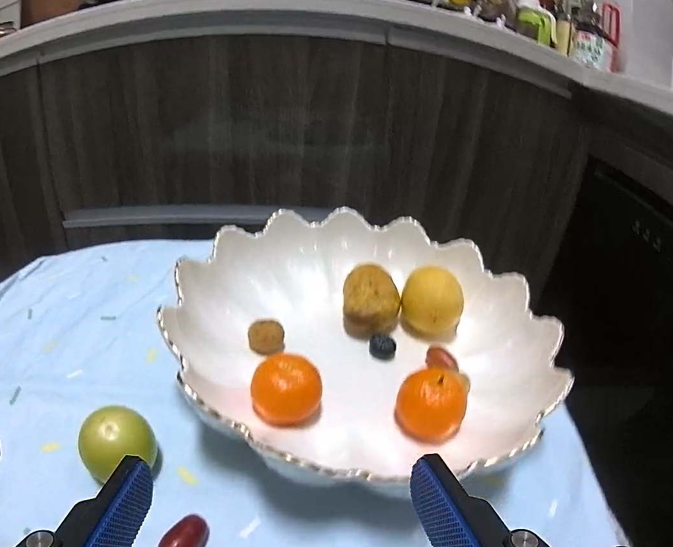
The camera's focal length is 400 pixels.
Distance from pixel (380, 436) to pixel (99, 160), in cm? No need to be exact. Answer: 65
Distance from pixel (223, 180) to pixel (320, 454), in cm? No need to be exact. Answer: 55
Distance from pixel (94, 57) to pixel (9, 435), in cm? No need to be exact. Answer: 60
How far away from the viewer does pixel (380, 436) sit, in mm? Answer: 236
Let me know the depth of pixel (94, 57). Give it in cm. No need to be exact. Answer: 50
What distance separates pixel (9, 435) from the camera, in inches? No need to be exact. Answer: 7
